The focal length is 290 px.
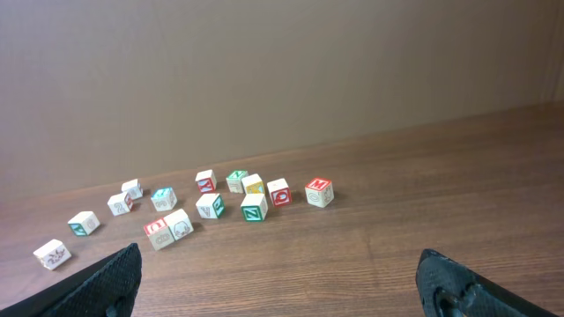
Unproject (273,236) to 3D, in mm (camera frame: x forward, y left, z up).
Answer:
(394, 8, -108)

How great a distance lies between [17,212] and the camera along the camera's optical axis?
64.9 cm

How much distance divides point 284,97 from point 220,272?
0.368 meters

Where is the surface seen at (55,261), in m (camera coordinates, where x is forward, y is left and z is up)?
(0.431, 0.342, -0.158)

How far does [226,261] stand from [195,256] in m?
0.051

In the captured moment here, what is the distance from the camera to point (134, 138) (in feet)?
2.106

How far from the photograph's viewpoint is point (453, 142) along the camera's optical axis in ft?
1.695

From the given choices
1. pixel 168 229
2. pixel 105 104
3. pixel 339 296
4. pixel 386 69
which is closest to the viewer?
pixel 339 296

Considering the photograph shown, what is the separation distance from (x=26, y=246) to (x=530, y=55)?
3.286ft

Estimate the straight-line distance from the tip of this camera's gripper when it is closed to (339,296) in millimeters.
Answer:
230

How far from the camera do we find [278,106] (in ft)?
1.975

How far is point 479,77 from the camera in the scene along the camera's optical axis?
565 millimetres

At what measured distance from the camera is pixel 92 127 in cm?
63.1

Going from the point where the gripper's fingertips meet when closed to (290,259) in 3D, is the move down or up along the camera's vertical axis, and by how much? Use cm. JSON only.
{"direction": "down", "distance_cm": 8.9}

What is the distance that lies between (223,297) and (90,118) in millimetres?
526

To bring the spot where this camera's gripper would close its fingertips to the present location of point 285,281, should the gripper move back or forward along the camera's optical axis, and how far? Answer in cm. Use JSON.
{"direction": "forward", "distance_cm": 22.6}

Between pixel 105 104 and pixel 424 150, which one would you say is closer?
pixel 424 150

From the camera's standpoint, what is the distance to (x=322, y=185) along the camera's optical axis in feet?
1.407

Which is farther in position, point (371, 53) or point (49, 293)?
point (371, 53)

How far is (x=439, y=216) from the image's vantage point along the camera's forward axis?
359 mm

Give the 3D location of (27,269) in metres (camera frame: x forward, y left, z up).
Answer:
(0.448, 0.397, -0.176)

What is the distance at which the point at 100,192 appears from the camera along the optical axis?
65.2 centimetres

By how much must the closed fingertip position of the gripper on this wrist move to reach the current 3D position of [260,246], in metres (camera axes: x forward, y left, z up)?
(0.285, 0.025, -0.084)

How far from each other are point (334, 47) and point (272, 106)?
0.546 feet

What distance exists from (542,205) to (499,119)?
28.6cm

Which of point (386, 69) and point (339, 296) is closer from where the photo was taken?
point (339, 296)

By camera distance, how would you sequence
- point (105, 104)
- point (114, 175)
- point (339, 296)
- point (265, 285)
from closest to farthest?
point (339, 296), point (265, 285), point (105, 104), point (114, 175)
